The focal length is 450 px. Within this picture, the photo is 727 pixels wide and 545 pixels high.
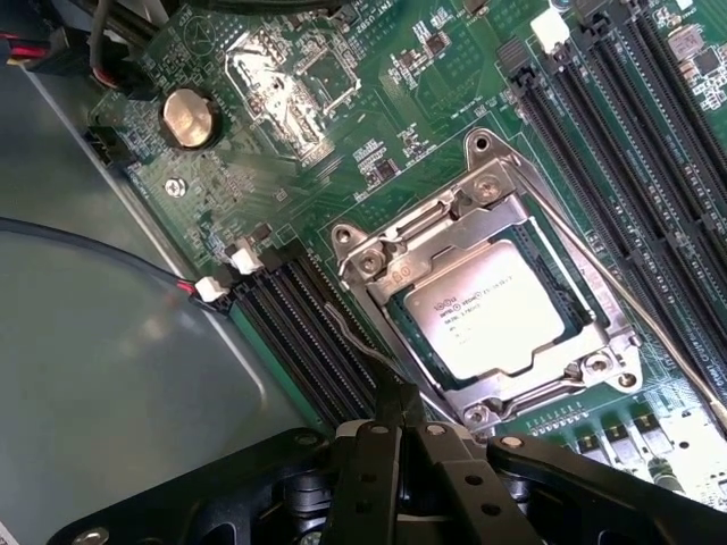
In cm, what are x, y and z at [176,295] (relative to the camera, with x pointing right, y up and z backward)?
(-7.2, -0.7, -17.3)

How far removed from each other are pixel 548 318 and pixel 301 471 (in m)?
0.093

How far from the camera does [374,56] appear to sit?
142mm

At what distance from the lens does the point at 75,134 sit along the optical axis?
0.558 feet

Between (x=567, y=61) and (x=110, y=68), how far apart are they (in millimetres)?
140

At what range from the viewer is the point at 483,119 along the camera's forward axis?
0.457ft

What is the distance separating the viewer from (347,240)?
0.164m

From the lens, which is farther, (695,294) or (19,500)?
(695,294)

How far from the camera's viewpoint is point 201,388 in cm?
16.1

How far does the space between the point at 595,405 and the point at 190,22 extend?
19.6cm

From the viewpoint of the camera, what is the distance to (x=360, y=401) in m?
0.180

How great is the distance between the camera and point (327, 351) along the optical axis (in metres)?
0.176

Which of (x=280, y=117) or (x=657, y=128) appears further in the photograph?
(x=280, y=117)

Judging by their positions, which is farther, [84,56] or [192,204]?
[192,204]

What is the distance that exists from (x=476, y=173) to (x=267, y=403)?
12.1 cm

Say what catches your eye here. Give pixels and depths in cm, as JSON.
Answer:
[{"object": "cpu", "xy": [494, 310], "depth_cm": 14.9}, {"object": "motherboard", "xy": [399, 136], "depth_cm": 14.7}, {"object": "coin battery", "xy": [189, 117], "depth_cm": 15.9}, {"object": "processor socket", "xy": [375, 258], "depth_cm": 15.5}]

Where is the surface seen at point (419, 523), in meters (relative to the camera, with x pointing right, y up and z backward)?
(0.010, -0.044, -0.079)

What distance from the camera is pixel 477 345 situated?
155 millimetres
